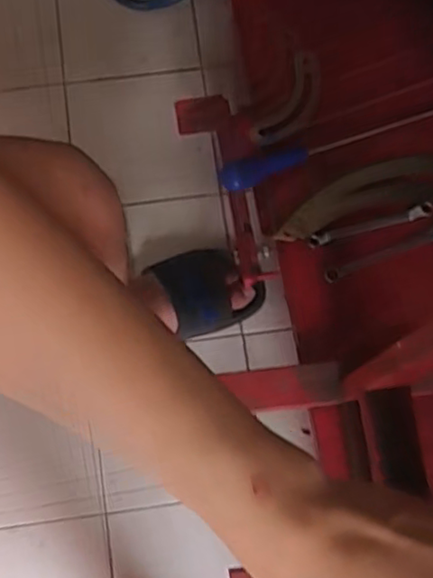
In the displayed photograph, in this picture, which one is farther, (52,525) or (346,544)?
(52,525)

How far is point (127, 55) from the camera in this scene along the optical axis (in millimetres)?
913

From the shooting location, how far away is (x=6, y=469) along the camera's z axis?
746 millimetres

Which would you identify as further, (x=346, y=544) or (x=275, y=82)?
(x=275, y=82)

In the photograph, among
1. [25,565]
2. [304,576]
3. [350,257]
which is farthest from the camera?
[25,565]

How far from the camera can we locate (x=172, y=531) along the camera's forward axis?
0.74m

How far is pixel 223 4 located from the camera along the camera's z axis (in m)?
0.89

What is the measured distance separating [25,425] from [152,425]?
563mm

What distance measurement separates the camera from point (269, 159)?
65.6 centimetres

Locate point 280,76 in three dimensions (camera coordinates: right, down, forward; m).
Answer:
(0.069, -0.227, 0.682)

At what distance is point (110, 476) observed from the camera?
0.75 meters

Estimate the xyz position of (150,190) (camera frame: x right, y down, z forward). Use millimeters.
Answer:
(-89, -131, 848)

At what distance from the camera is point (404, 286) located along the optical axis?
63.7cm

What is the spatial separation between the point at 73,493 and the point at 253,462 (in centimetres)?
57.9

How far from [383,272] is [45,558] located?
518mm

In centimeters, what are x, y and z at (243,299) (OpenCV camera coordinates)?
(3.4, 1.4, 79.4)

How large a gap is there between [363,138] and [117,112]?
36.9 centimetres

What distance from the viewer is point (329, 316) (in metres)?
0.63

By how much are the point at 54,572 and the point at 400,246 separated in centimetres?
54.9

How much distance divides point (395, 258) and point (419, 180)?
8.7 centimetres

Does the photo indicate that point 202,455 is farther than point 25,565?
No

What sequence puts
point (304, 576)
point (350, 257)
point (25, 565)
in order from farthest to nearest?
point (25, 565) > point (350, 257) > point (304, 576)

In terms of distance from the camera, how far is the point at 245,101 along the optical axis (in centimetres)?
69.0
